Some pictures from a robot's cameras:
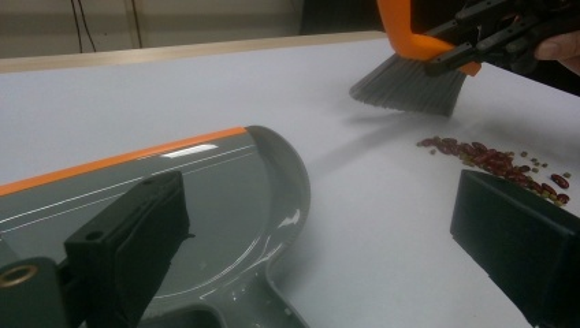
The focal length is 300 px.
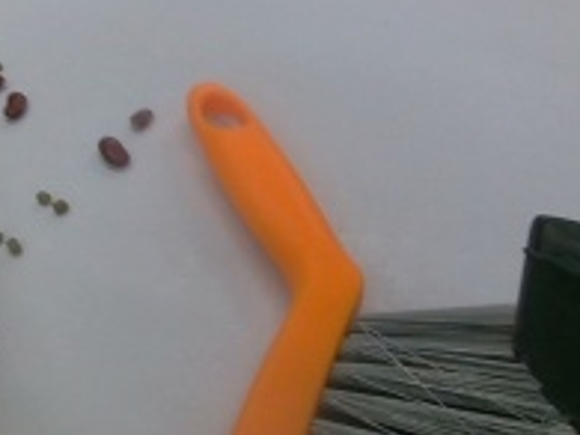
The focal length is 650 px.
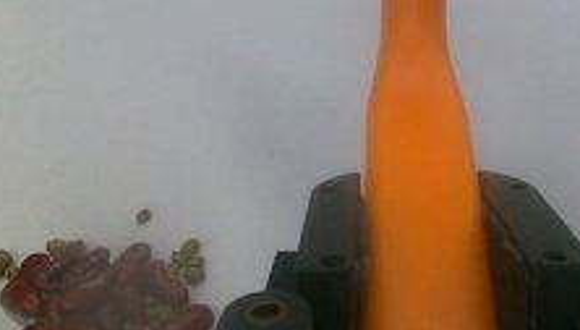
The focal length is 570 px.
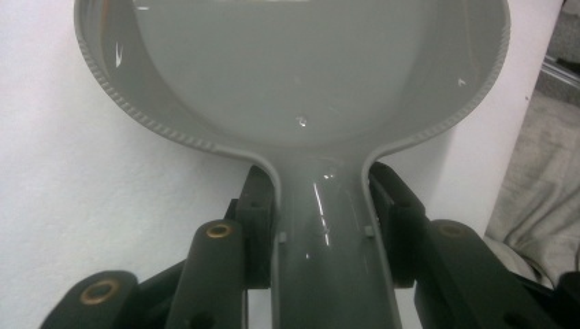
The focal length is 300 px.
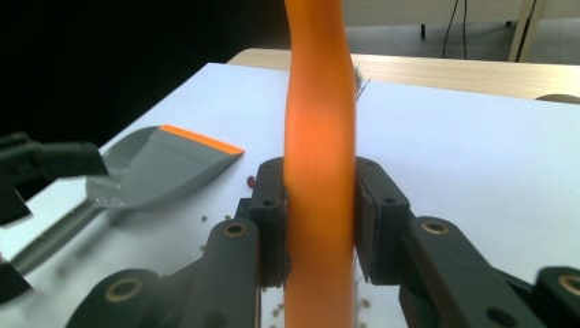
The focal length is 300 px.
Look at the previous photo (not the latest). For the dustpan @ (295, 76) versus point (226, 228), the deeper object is the dustpan @ (295, 76).
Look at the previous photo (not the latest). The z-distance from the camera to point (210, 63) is 0.124 m.
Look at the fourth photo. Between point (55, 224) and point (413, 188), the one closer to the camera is point (55, 224).
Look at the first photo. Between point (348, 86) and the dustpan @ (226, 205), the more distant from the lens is point (348, 86).
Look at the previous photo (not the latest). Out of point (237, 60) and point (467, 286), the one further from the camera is point (237, 60).
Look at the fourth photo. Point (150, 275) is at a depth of 0.124 m.
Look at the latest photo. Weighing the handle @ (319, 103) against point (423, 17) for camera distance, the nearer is the handle @ (319, 103).
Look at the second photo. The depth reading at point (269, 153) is 0.216 m.
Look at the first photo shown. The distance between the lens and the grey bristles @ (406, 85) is 0.324 m.
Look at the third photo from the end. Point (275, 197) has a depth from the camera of 0.186 m.
